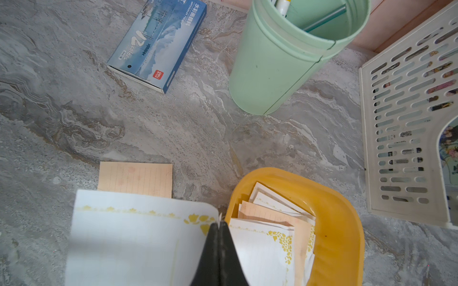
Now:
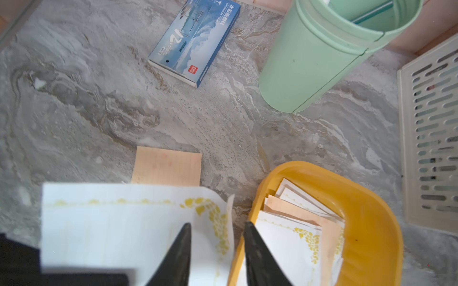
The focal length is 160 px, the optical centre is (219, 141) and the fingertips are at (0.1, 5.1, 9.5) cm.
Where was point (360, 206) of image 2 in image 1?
[328, 204]
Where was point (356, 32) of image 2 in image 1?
[309, 41]
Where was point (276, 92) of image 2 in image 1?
[245, 96]
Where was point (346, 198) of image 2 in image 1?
[315, 197]
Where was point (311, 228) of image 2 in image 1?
[284, 230]
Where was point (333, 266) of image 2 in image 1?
[305, 264]
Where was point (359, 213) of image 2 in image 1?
[327, 210]
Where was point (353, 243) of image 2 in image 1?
[323, 239]
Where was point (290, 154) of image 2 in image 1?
[263, 156]
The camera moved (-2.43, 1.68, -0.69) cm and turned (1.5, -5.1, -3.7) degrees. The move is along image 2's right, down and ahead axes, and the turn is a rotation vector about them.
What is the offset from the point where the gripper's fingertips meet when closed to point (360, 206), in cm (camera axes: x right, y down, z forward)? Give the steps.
Same point in image 1: (328, 204)
Lens distortion: small
Corrected for the turn = (328, 204) rotated by (-1.5, 5.1, 3.7) degrees = (347, 221)
Disparity in y = 221 - 206 = 15 px
Pixels from centre = 221 - 141 = 80 px
Depth = (focal length * move down - pixels from centre * move ahead) / disparity = (160 * 1.68 - 80 * (-0.69)) / 15 = (268.8 - (-55.2)) / 15 = 324 / 15 = 21.6 cm
Right of the camera ≈ 19.1 cm
Down from the camera ≈ 8.3 cm
Offset = (right, down, depth) - fingertips = (19.1, 8.3, 21.6) - (0.1, 5.1, 9.5) = (19.0, 3.2, 12.1) cm
Between the fingers? no
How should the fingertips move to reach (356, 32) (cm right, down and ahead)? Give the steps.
Same point in image 1: (309, 41)
Lens distortion: small
Corrected for the turn = (309, 41) rotated by (-1.5, 5.1, 3.7) degrees = (334, 48)
Disparity in x = 334 - 356 = -22 px
Pixels from centre = 334 - 219 = 115 px
Depth = (focal length * move right - pixels from centre * move ahead) / disparity = (160 * (-2.43) - 115 * (-0.69)) / (-22) = (-388.8 - (-79.35)) / (-22) = -309.45 / (-22) = 14.1 cm
Right of the camera ≈ 12.1 cm
Down from the camera ≈ -9.0 cm
Offset = (right, down, depth) - fingertips = (12.1, -9.0, 14.1) - (0.1, 5.1, 9.5) = (12.0, -14.1, 4.6) cm
Between the fingers? no
